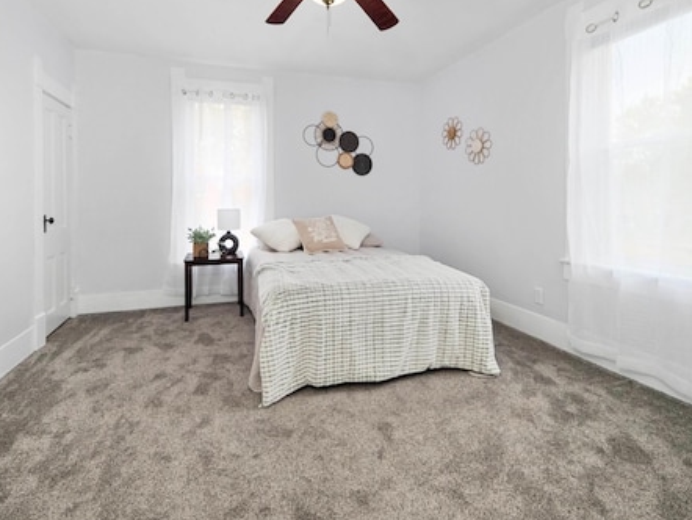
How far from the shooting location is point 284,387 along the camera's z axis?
2.20m

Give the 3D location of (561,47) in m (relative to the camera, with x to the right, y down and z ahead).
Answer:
(1.57, -1.56, 2.69)

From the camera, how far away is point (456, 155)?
3.98 metres

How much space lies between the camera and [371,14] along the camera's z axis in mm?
2085

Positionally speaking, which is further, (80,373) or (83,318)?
(83,318)

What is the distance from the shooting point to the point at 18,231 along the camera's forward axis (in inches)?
98.9

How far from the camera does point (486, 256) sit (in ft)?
12.0

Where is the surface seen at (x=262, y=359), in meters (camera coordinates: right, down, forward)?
(-0.46, 0.52, 2.15)

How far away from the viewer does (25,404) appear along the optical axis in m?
2.10

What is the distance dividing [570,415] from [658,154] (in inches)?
58.5

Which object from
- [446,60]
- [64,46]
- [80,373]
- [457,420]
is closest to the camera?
[457,420]

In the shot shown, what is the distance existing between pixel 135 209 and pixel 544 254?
3.75 meters

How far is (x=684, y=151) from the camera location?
2.03m

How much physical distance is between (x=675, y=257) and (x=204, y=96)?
3991 millimetres

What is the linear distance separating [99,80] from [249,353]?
3.00 metres

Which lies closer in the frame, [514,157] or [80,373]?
[80,373]

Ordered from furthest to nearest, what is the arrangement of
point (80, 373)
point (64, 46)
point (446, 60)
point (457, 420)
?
point (446, 60) > point (64, 46) > point (80, 373) > point (457, 420)

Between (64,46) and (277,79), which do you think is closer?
(64,46)

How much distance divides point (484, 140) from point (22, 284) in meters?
3.87

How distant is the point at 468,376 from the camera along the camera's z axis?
2511 mm

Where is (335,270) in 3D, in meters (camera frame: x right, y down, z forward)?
(-0.08, 0.05, 2.69)

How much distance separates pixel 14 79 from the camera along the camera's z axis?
2340 millimetres

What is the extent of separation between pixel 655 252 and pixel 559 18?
1780 millimetres
